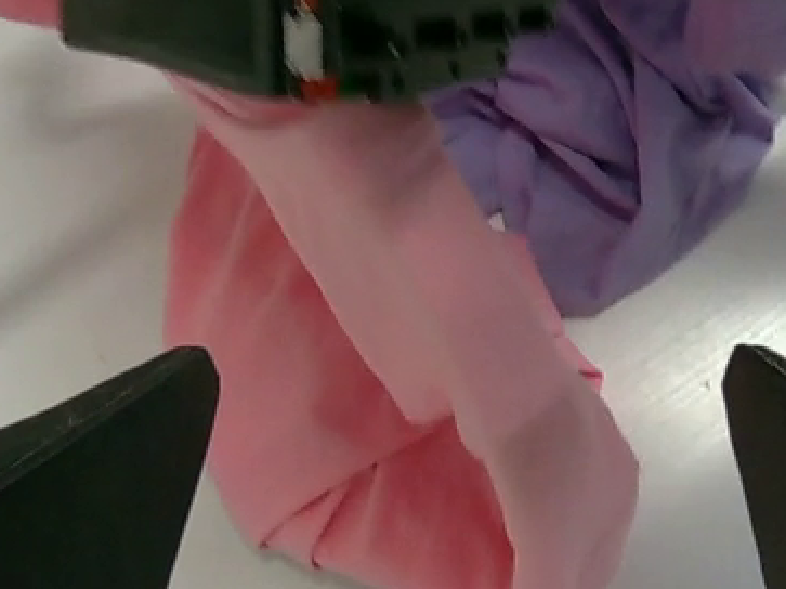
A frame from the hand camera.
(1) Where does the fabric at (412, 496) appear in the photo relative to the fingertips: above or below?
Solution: below
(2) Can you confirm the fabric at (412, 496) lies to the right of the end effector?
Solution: no
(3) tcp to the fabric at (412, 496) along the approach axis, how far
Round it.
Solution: 0.09m
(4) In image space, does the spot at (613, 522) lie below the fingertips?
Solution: yes
